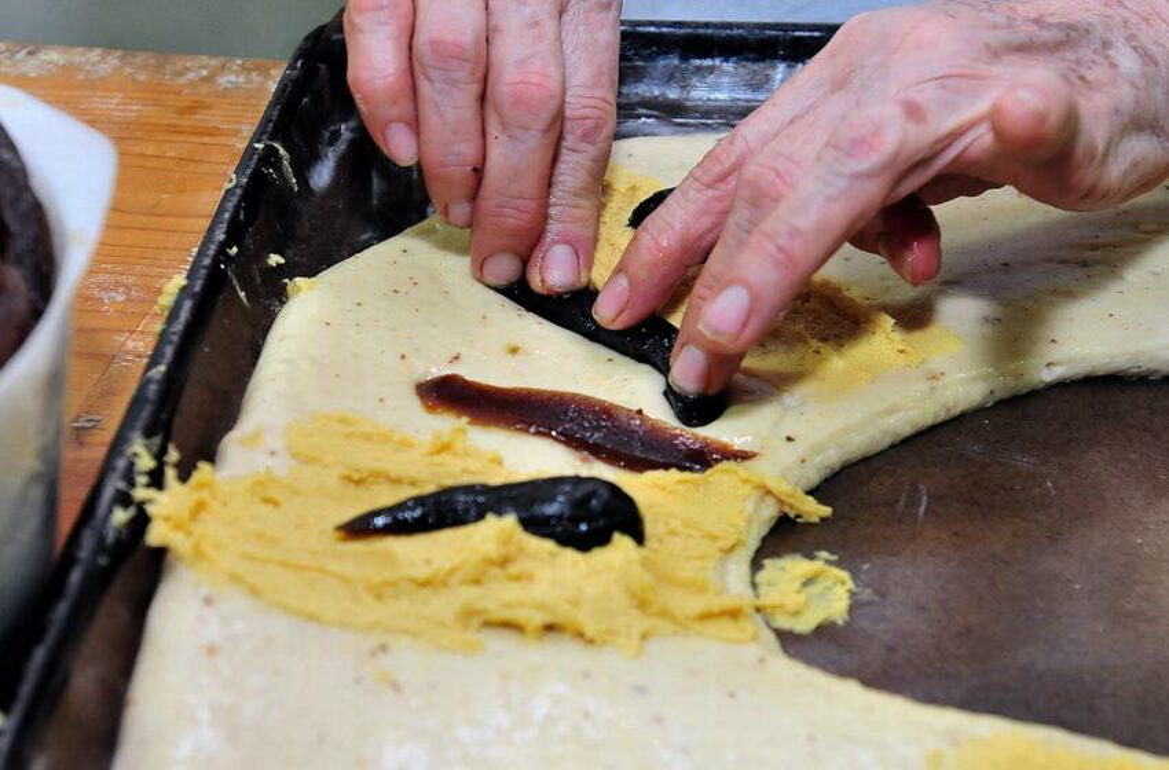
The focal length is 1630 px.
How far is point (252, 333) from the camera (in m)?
0.450
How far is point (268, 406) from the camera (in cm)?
41.1
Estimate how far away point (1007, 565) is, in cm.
41.5
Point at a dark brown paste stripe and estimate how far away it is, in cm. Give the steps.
Position in the image: (578, 424)
Endpoints: (416, 388), (751, 457)
Apparent size = √((751 − 416)² + (457 − 388)²) = 342 px
Actual size ≈ 8.9 cm
Distance = focal length × actual size / apparent size = 1630 × 8.9 / 342 = 42.4 cm
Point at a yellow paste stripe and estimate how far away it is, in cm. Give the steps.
Position in the image: (472, 557)
Endpoints: (153, 519), (824, 513)
Apparent size = √((824 − 153)² + (519 − 513)²) = 671 px
Actual size ≈ 15.3 cm
Distance = focal length × actual size / apparent size = 1630 × 15.3 / 671 = 37.2 cm
